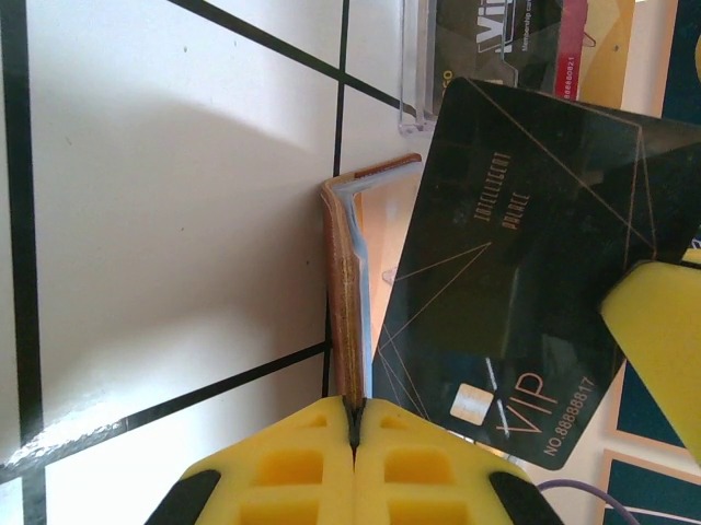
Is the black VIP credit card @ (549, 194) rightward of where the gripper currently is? yep
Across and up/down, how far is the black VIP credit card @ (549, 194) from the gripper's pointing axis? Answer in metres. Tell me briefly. It's 0.040 m to the right and 0.046 m up.
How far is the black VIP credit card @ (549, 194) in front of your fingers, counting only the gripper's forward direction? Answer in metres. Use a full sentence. For the fingertips to be even with the black VIP credit card @ (549, 194), the arm must advance 0.019 m.
